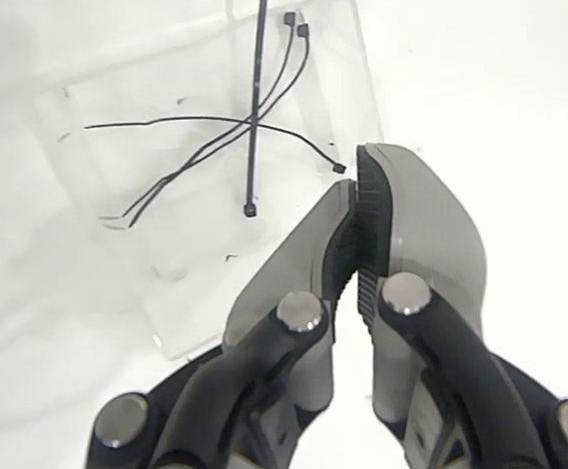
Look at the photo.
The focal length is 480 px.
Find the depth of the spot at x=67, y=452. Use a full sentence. The camera sees the spot at x=67, y=452 at a depth of 0.210 m.
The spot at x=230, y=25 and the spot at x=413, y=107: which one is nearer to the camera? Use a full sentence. Between the spot at x=230, y=25 and the spot at x=413, y=107, the lens is nearest to the spot at x=230, y=25.
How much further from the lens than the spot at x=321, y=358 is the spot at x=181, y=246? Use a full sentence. Behind the spot at x=321, y=358, at a greater camera distance, sits the spot at x=181, y=246, by 0.100 m.
